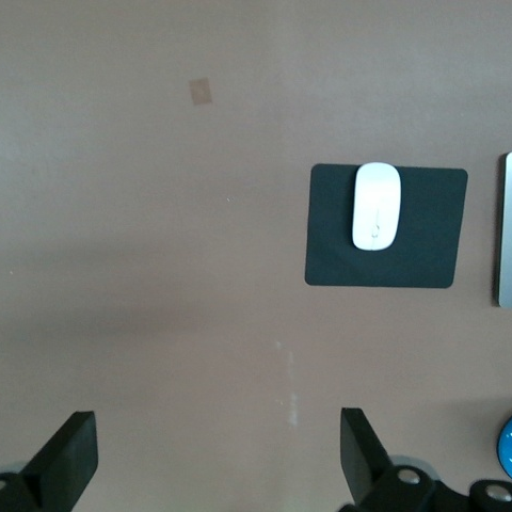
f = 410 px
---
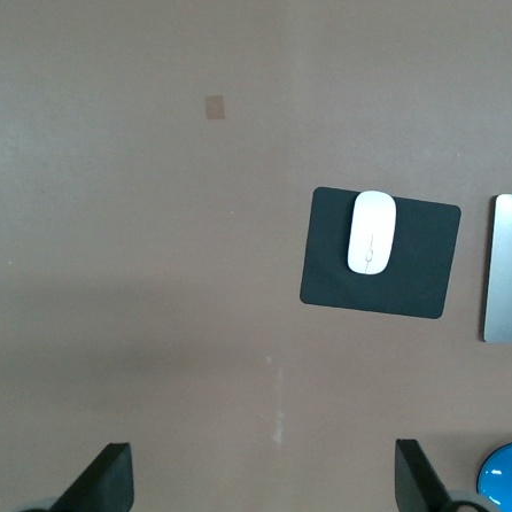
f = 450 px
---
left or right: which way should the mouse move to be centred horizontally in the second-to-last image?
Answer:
left
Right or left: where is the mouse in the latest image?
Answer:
right
